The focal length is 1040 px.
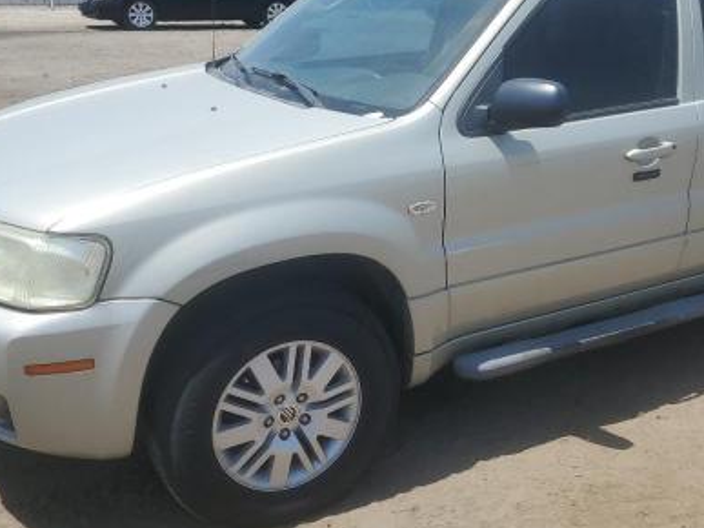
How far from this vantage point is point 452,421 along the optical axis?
417 centimetres

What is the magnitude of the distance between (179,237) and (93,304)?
0.30 m

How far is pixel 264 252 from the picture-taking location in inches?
123

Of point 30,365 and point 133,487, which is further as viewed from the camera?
point 133,487

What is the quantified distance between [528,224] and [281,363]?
102 cm

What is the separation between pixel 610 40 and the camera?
152 inches

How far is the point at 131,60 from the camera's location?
48.3 ft

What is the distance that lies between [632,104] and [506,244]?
0.80 meters

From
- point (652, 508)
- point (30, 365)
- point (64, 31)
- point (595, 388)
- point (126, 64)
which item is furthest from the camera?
point (64, 31)

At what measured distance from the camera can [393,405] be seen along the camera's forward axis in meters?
3.57

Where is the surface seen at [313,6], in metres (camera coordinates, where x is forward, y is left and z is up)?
(4.50, 0.17, 1.12)

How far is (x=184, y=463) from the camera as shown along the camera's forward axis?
3188 millimetres

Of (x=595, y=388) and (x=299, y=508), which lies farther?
(x=595, y=388)

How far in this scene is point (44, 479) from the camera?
3728mm

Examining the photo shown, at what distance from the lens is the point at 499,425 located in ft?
13.5

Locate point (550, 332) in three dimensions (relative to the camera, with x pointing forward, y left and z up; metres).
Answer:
(3.95, -0.76, -0.26)

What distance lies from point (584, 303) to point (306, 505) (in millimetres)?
1341

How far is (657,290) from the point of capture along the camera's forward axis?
164 inches

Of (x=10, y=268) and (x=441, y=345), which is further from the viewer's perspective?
(x=441, y=345)

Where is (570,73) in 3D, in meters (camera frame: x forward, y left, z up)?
(3.76, -0.80, 0.70)

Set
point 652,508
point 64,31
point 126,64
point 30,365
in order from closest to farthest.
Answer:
1. point 30,365
2. point 652,508
3. point 126,64
4. point 64,31

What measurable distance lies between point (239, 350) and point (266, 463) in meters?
0.43

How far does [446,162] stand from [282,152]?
22.1 inches
